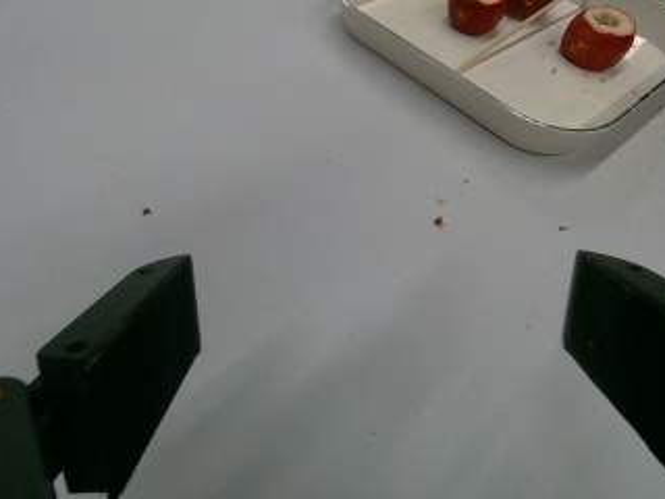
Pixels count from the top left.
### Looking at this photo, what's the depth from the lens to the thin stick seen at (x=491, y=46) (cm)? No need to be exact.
23

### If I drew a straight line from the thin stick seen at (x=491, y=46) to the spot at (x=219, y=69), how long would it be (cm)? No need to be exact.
14

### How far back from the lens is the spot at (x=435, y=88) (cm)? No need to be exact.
20

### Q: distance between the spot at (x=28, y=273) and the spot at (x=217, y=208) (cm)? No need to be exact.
6

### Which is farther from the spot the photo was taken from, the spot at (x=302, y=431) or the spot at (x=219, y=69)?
spot at (x=219, y=69)

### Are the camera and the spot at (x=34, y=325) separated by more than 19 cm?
No.

